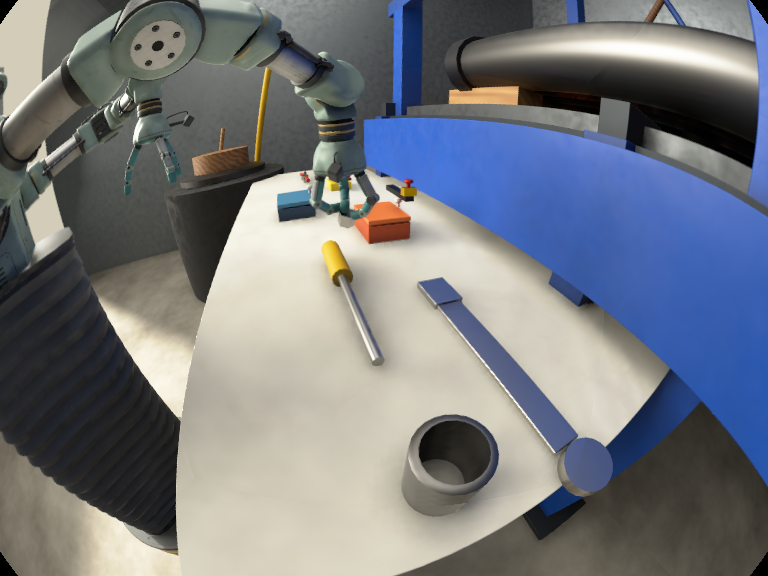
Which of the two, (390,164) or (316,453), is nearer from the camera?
(316,453)

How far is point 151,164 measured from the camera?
2090 millimetres

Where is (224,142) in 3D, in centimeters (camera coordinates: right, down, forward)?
(-166.7, -152.1, 233.3)

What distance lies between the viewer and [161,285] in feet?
6.751

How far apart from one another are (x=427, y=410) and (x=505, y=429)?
0.105 meters

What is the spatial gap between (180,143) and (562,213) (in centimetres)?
329.7

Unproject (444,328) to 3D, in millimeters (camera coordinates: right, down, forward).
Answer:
(102, 68, 464)

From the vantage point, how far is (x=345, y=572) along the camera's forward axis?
0.163m

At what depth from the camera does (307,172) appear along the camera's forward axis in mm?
1742

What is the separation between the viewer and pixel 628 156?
0.290 metres

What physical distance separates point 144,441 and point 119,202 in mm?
3265

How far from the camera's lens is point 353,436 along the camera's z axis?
0.299m

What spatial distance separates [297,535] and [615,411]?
448 millimetres

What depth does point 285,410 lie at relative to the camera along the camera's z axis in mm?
324

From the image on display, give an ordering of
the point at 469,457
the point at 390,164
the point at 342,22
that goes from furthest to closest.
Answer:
the point at 342,22, the point at 390,164, the point at 469,457

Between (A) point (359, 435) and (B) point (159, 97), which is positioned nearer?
(A) point (359, 435)

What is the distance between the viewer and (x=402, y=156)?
109.1cm

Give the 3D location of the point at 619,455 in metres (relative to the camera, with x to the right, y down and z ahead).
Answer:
(0.610, 0.434, 0.450)

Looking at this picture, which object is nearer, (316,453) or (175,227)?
(316,453)

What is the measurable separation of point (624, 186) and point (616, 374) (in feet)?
1.030

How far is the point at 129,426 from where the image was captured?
39.5 centimetres

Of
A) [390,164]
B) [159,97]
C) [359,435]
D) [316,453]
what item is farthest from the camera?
[390,164]

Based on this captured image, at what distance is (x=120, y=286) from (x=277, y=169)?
2198 millimetres
